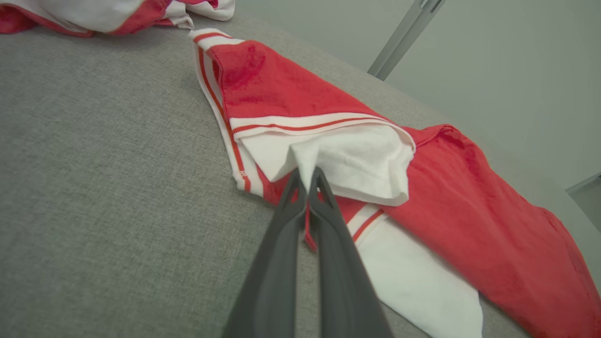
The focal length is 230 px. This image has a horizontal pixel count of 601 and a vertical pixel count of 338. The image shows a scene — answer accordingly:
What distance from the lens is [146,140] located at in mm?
146

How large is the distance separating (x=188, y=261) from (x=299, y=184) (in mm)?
79

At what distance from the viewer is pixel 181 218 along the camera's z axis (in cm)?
12.9

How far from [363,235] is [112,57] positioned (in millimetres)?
236

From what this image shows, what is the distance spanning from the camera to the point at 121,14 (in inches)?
6.46

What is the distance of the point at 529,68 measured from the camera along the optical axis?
0.632m

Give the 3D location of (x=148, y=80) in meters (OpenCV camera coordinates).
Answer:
(-0.117, -0.063, 0.174)

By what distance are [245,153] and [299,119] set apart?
0.167 ft

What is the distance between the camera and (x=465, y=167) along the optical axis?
24.1cm

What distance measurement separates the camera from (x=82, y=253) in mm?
105

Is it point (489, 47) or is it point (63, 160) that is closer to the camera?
point (63, 160)

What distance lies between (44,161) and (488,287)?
1.005 feet

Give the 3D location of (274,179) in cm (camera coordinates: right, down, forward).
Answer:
(-1.6, 1.1, 14.7)

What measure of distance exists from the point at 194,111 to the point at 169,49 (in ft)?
0.272

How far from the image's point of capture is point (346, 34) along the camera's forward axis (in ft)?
2.086

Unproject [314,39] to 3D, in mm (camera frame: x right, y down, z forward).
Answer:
(40, -352, 653)

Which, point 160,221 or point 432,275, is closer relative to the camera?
point 160,221

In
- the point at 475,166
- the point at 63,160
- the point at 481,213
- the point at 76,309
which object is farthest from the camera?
the point at 475,166

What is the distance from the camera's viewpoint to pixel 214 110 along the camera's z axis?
0.589 feet

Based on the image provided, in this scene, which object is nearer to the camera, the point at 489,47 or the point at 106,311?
the point at 106,311

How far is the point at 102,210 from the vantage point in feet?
0.382

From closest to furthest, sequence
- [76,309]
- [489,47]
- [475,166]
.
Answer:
[76,309]
[475,166]
[489,47]

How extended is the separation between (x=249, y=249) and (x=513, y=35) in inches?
33.29
